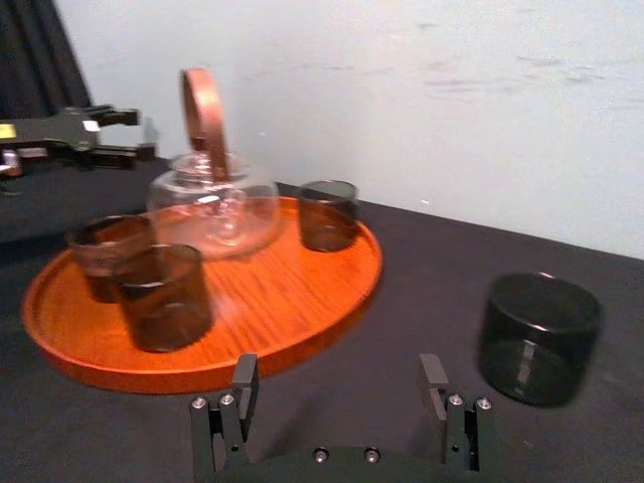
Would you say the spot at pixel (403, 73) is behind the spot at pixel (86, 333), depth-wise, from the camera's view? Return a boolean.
true
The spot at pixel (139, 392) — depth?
about 256 mm
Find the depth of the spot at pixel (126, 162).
about 401 mm
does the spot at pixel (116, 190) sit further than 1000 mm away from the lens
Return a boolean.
false
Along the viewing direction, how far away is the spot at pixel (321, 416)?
about 240 mm
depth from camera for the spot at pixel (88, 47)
about 889 mm
